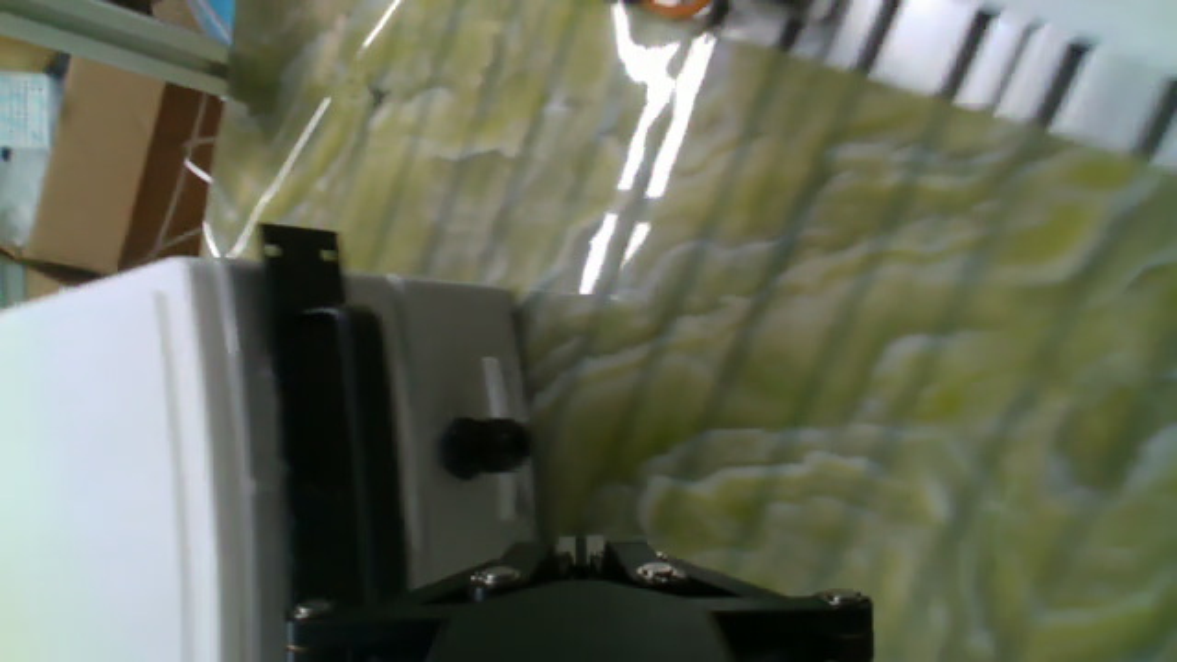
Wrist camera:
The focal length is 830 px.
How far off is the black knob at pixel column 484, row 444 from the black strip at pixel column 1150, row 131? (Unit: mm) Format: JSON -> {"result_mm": 301}
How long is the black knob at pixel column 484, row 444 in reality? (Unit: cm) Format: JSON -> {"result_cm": 4}
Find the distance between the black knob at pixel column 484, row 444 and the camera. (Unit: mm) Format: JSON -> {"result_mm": 375}
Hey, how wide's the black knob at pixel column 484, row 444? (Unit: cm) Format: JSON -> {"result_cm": 2}
